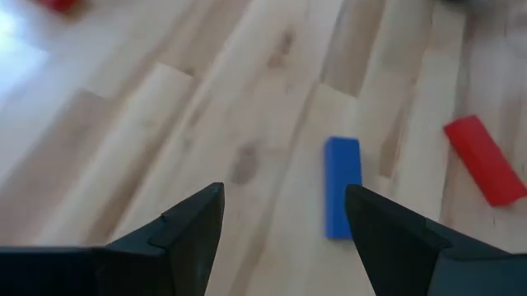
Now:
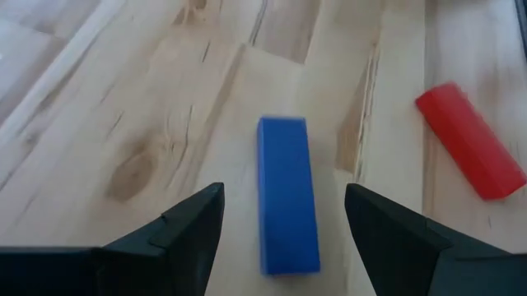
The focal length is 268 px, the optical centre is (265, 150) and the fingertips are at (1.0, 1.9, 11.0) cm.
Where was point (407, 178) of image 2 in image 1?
[431, 186]
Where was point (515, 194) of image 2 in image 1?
[517, 203]
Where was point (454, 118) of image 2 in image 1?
[472, 144]
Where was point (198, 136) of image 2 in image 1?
[286, 147]
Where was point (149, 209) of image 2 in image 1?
[256, 192]
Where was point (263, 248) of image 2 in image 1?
[328, 223]
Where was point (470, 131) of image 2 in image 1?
[485, 155]
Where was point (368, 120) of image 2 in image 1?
[405, 142]
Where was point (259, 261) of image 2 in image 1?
[324, 229]
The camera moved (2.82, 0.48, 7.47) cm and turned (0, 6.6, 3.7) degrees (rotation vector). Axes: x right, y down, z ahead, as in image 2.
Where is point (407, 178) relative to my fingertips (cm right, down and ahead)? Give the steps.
In image 1: (431, 186)
Lens distortion: small, but the shift is too small to rely on once the turn is undone
Estimated depth ~ 16.4 cm
Right of the camera = (x - centre x) * depth / focal length = (407 - 265) * 16.4 / 268 = 8.7 cm
Down from the camera = (y - centre y) * depth / focal length = (178 - 150) * 16.4 / 268 = 1.7 cm
Offset = (right, down, depth) - fingertips = (8.7, 1.7, 16.4) - (1.0, 1.9, 11.0) = (7.7, -0.2, 5.4) cm
Between the fingers? no
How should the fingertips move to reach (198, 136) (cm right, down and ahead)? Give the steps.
In image 1: (286, 147)
Lens distortion: small
Corrected for the turn = (286, 147) rotated by (0, -6.6, -3.7) degrees = (255, 147)
Disparity in x = 255 - 198 = 57 px
Pixels from centre = 255 - 265 = -10 px
Depth = (focal length * move right - pixels from centre * move ahead) / disparity = (268 * 2.82 - (-10) * 7.47) / 57 = (755.76 - (-74.7)) / 57 = 830.46 / 57 = 14.6 cm
Right of the camera = (x - centre x) * depth / focal length = (198 - 265) * 14.6 / 268 = -3.6 cm
Down from the camera = (y - centre y) * depth / focal length = (136 - 150) * 14.6 / 268 = -0.8 cm
Offset = (right, down, depth) - fingertips = (-3.6, -0.8, 14.6) - (1.0, 1.9, 11.0) = (-4.6, -2.7, 3.6) cm
Between the fingers? no
